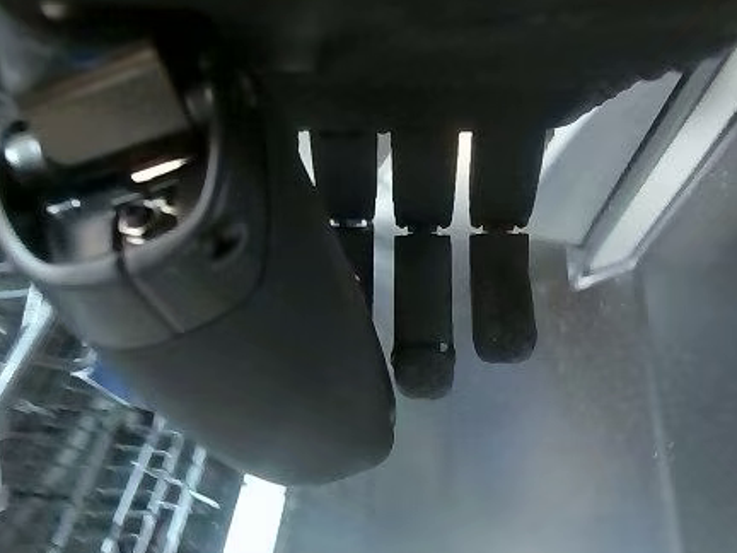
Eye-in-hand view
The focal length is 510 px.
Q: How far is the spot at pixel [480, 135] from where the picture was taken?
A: Roughly 11.4 centimetres.
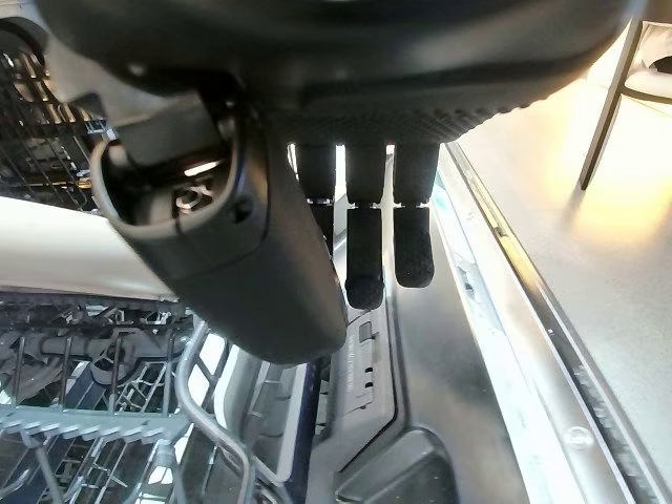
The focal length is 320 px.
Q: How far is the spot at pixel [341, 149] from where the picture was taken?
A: Roughly 14.8 centimetres.
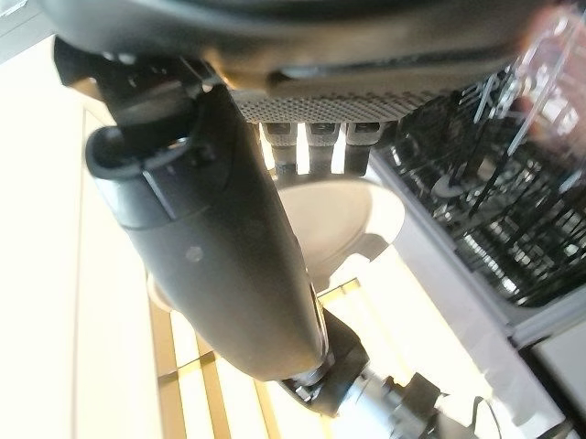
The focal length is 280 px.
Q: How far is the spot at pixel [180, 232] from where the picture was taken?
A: Roughly 6.2 centimetres.
